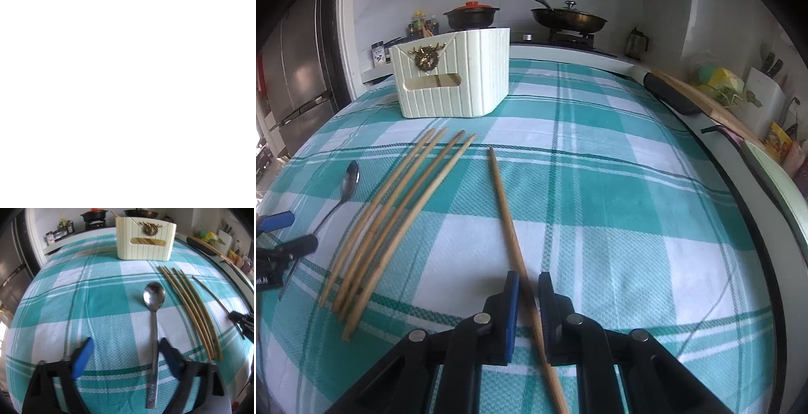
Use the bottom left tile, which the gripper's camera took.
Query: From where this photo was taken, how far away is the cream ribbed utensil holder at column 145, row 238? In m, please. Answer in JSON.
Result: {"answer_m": 0.192}
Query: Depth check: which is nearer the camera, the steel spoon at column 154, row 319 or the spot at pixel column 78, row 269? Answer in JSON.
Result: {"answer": "steel spoon at column 154, row 319"}
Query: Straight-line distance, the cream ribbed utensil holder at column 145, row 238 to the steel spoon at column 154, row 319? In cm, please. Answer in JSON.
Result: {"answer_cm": 20.5}
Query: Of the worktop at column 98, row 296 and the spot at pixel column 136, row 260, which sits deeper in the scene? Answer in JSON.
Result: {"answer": "spot at pixel column 136, row 260"}
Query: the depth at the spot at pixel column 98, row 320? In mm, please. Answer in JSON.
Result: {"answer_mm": 139}
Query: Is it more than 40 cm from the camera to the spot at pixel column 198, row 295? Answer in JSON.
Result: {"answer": false}
